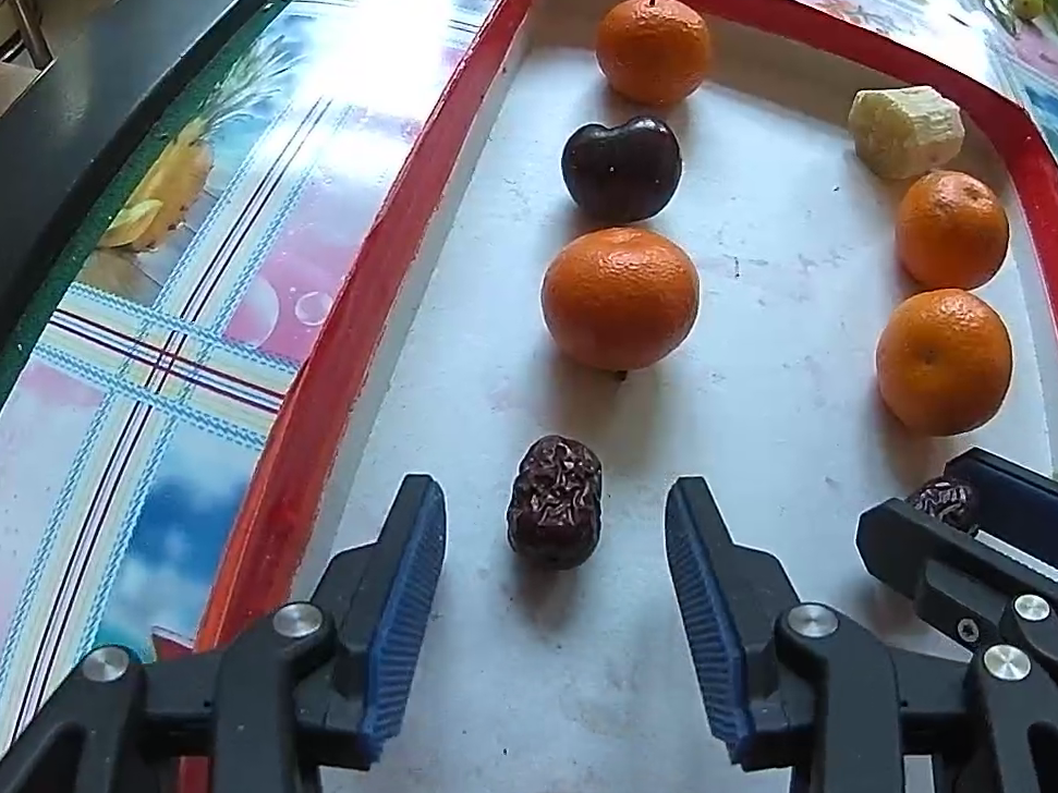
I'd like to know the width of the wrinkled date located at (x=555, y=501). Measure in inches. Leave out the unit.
0.7

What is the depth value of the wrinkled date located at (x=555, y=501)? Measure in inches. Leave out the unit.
4.7

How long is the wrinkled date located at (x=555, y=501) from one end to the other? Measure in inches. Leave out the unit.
1.0

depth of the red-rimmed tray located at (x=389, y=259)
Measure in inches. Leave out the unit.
5.4

